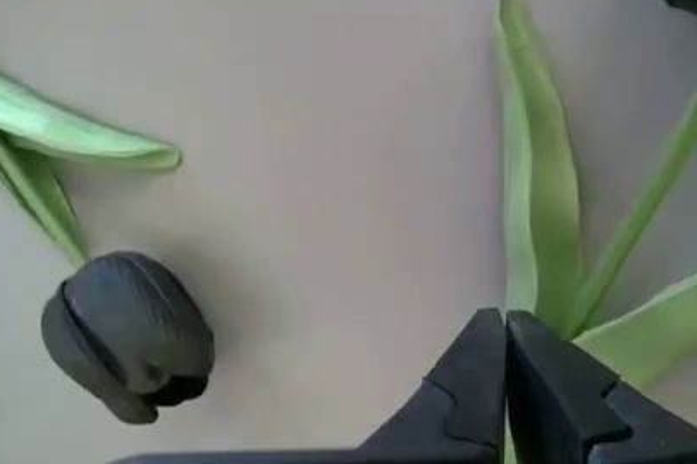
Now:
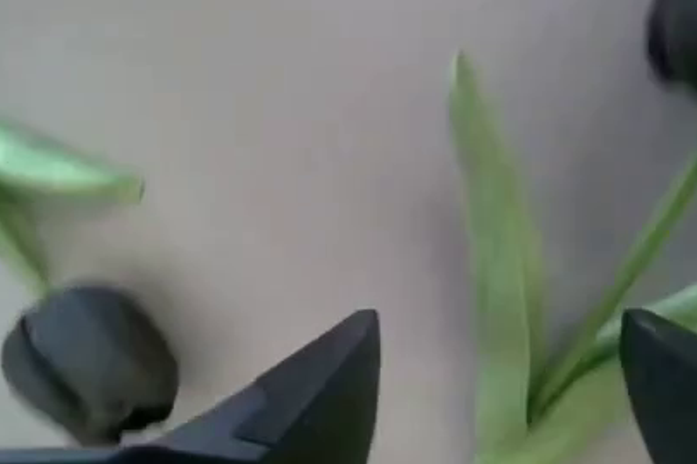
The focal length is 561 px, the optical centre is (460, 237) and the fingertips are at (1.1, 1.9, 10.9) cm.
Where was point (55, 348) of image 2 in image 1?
[93, 311]
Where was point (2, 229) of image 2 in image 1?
[41, 201]
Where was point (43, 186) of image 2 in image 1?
[81, 156]
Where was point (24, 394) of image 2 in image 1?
[64, 360]
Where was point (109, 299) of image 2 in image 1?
[145, 264]
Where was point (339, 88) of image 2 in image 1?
[379, 41]
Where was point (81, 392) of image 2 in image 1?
[118, 358]
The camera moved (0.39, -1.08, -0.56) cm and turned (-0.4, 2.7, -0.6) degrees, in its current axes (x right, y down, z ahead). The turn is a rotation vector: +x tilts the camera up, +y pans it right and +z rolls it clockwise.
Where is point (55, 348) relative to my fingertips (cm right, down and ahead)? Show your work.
In image 1: (93, 311)
Lens distortion: small
Corrected for the turn = (93, 311) rotated by (0.4, -2.7, 0.6) degrees = (54, 305)
Parallax in y = 305 − 348 = -43 px
Pixels from centre = 305 − 237 = 68 px
Depth = (focal length × move down − pixels from centre × move ahead) / parallax = (561 × (-1.08) − 68 × (-0.56)) / (-43) = (-605.88 − (-38.08)) / (-43) = -567.8 / (-43) = 13.2 cm
Right of the camera = (x − centre x) × depth / focal length = (55 − 460) × 13.2 / 561 = -9.5 cm
Down from the camera = (y − centre y) × depth / focal length = (348 − 237) × 13.2 / 561 = 2.6 cm
From the fingertips = (right, down, depth) − fingertips = (-9.5, 2.6, 13.2) − (1.1, 1.9, 10.9) = (-10.6, 0.7, 2.3) cm
Between the fingers? no
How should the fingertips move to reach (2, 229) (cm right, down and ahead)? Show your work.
In image 1: (41, 201)
Lens distortion: small
Corrected for the turn = (41, 201) rotated by (0.4, -2.7, 0.6) degrees = (-2, 191)
Parallax in y = 191 − 229 = -38 px
Pixels from centre = 191 − 237 = -46 px
Depth = (focal length × move down − pixels from centre × move ahead) / parallax = (561 × (-1.08) − (-46) × (-0.56)) / (-38) = (-605.88 − 25.76) / (-38) = -631.64 / (-38) = 16.6 cm
Right of the camera ≈ -13.7 cm
Down from the camera ≈ -0.2 cm
From the fingertips = (right, down, depth) − fingertips = (-13.7, -0.2, 16.6) − (1.1, 1.9, 10.9) = (-14.8, -2.1, 5.7) cm
Between the fingers? no
